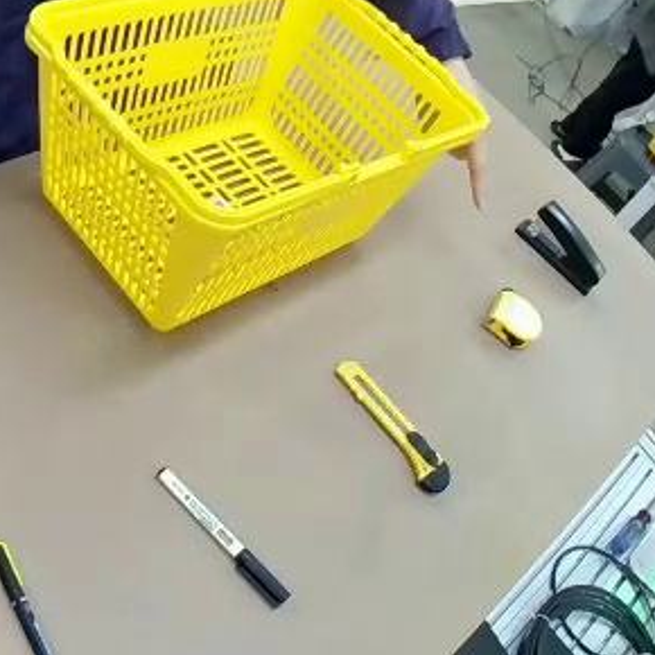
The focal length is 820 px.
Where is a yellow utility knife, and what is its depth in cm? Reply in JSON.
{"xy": [432, 473], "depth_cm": 71.4}
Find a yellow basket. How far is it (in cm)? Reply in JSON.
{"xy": [236, 123], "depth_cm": 83.7}
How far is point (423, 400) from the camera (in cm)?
76.6
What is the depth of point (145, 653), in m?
0.55
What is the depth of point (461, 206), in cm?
94.0
